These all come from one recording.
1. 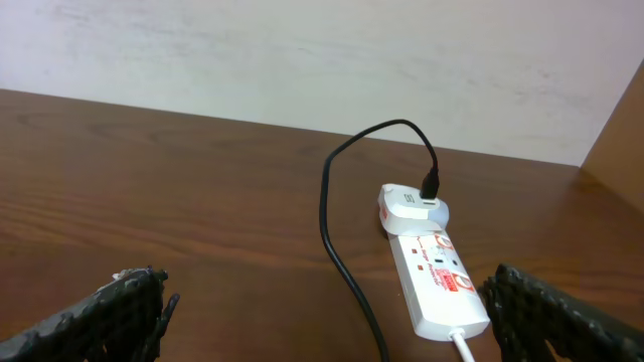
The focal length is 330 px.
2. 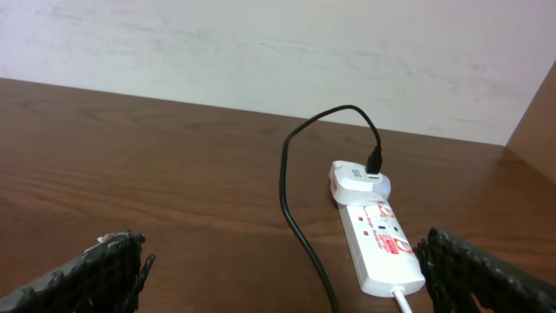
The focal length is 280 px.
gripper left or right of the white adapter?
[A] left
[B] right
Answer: A
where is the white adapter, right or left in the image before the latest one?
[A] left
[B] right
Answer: B
